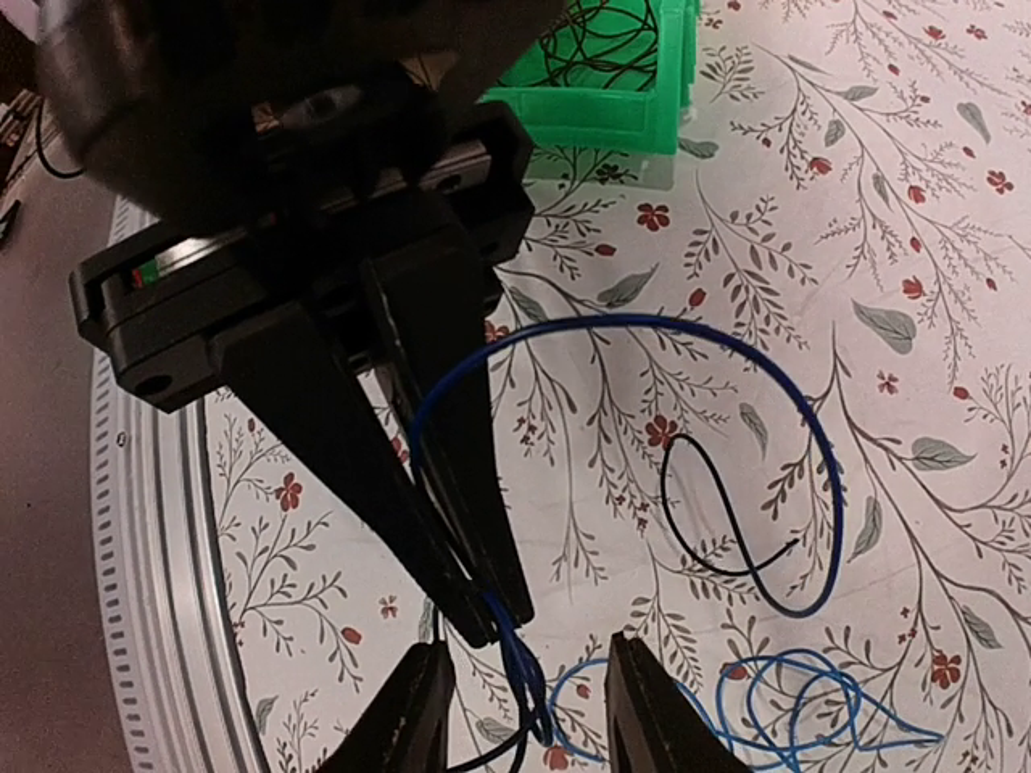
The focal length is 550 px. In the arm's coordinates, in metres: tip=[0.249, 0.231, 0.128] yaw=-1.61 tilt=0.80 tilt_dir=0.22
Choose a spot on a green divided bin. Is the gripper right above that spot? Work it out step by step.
Green divided bin: at (641, 52)
Going straight down, the gripper lands at: (604, 605)
Offset right in the picture ≈ 0.050 m
Offset up in the picture ≈ 0.292 m
Picture right, in the arm's axes = (cos(yaw), sin(yaw)) = (cos(-1.61), sin(-1.61)) = (-0.039, -0.999)
Picture up, in the arm's axes = (-sin(yaw), cos(yaw)) = (0.999, -0.039)
Move = offset right · picture right + offset up · picture up = 0.050 · (-0.039, -0.999) + 0.292 · (0.999, -0.039) = (0.290, -0.061) m
Target = tip + move = (0.249, 0.231) + (0.290, -0.061) = (0.539, 0.170) m
Length of the move = √(0.290² + (-0.061)²) = 0.296 m
Lined up (within 0.02 m)? 0.296 ≥ 0.02, so no
